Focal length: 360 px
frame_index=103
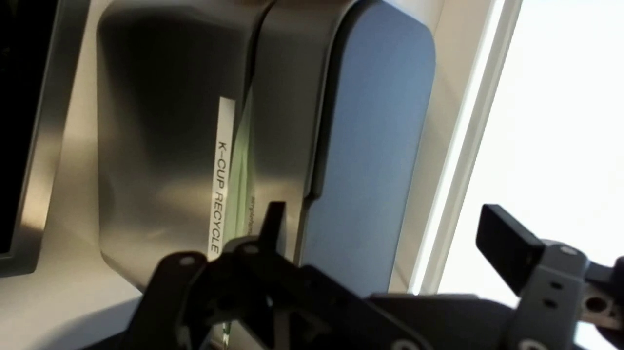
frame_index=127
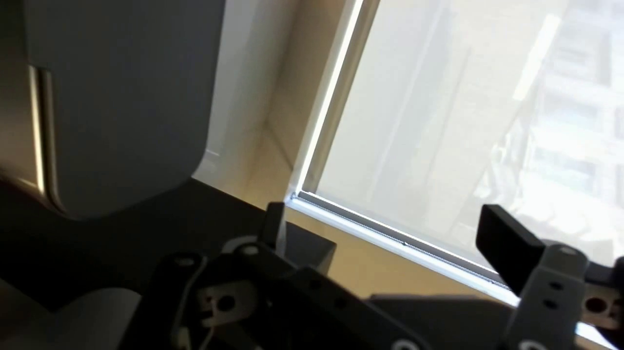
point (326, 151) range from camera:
89.1 centimeters
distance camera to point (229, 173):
77.6 centimeters
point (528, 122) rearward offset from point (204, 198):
37.1 centimeters
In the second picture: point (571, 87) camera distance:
71.0 centimeters
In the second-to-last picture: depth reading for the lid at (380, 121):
20.2 centimeters
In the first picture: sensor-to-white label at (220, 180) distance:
20.8 centimeters
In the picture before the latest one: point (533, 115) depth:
76.7 centimeters
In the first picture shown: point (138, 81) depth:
24.6 centimeters
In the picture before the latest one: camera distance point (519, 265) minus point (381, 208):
-11.0 centimeters
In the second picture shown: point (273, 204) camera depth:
15.1 centimeters
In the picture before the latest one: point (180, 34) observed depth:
21.5 centimeters
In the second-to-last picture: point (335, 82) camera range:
15.9 centimeters
